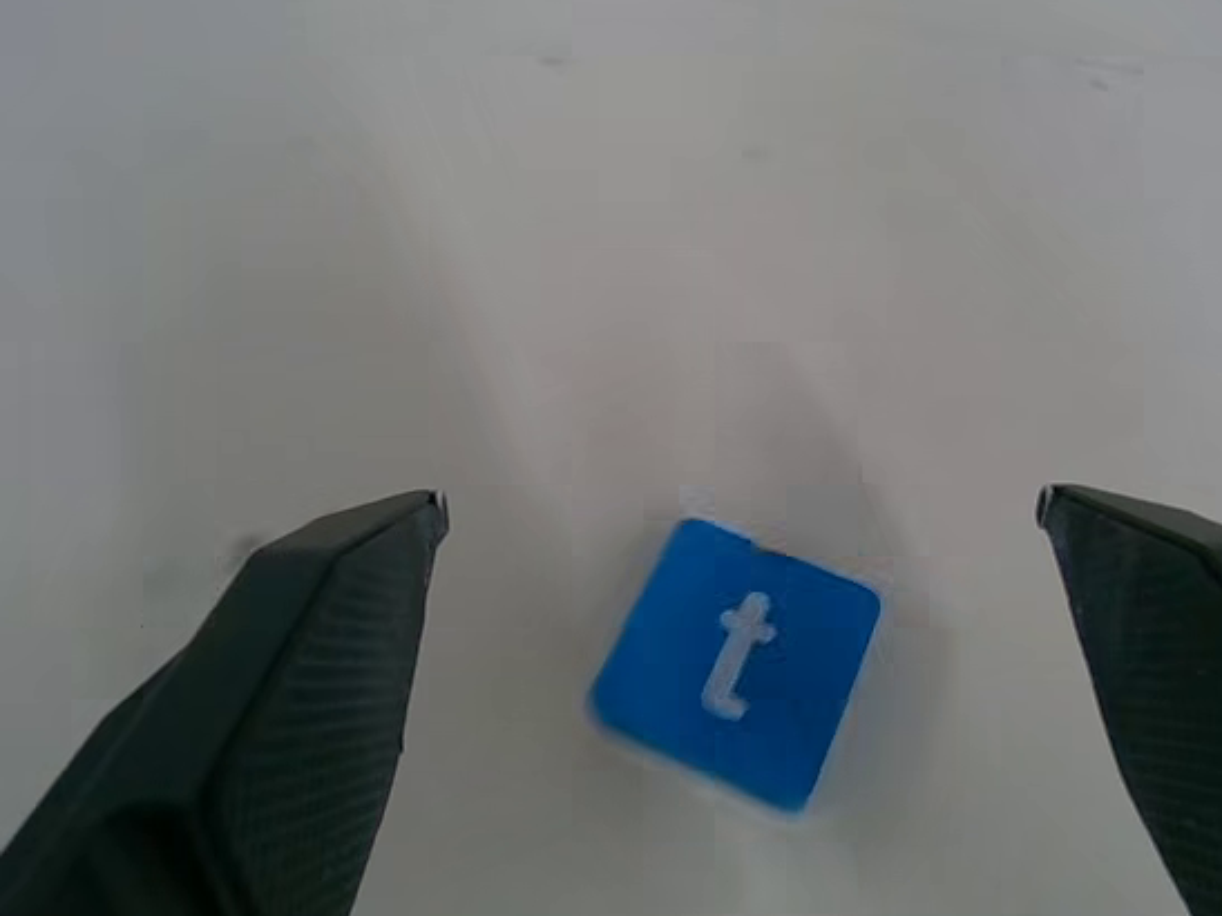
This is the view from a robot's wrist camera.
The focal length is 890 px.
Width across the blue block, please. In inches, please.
1.3
